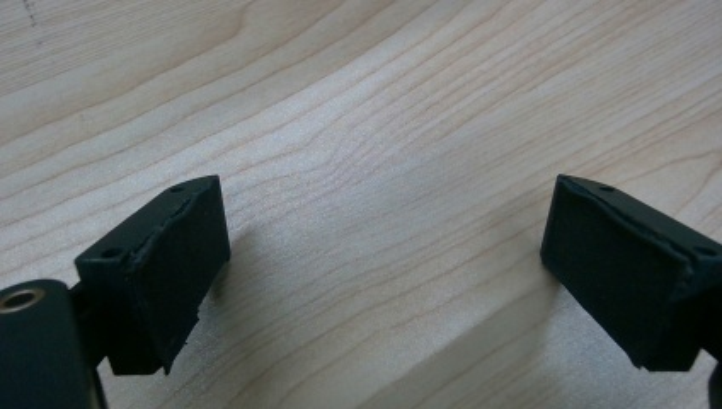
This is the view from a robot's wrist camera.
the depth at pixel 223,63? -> 12.7cm or so.
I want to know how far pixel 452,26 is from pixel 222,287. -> It comes to 11.9cm.
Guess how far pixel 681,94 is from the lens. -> About 12.7cm.
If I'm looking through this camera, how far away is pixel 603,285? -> I'd estimate 7.3cm.
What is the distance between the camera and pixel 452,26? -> It's roughly 13.6cm from the lens.
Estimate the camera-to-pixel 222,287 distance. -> Depth: 9.8cm.
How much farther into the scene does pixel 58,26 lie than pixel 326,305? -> Approximately 3.6cm.
